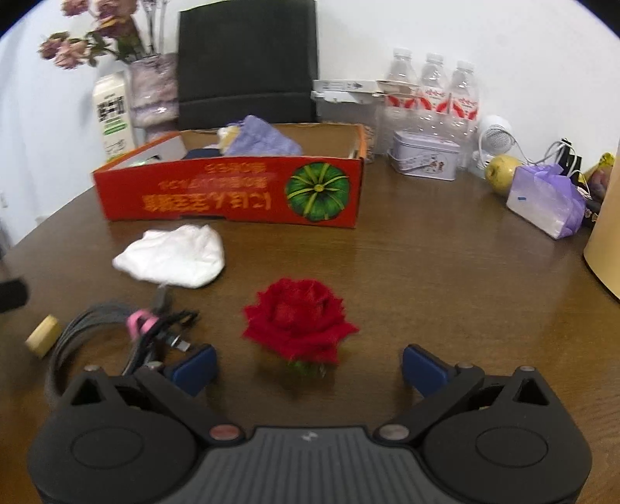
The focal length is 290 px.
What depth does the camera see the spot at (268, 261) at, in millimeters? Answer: 232 mm
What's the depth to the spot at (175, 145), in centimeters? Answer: 43.1 cm
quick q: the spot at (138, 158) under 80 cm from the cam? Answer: yep
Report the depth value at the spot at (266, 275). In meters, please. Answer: 0.217 m
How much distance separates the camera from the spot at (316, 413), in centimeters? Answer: 13.1 cm
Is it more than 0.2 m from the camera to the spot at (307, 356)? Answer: nope
